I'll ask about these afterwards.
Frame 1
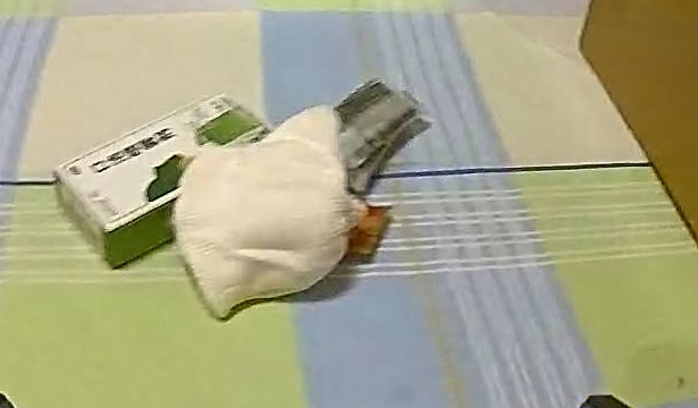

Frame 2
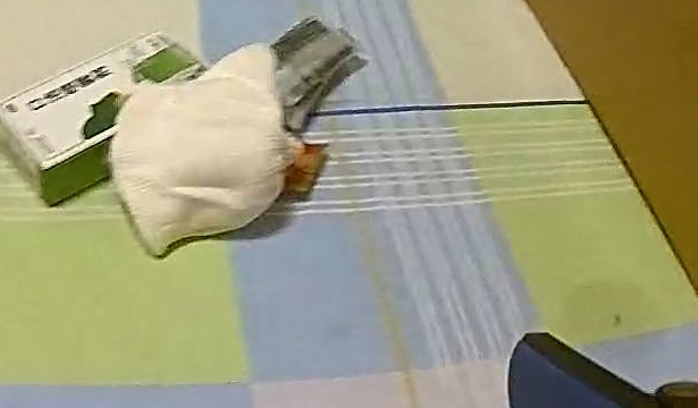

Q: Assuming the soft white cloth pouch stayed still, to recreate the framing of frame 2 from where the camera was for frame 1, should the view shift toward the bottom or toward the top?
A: Toward the bottom
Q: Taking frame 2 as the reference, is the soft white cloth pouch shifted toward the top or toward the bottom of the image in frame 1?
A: Toward the bottom
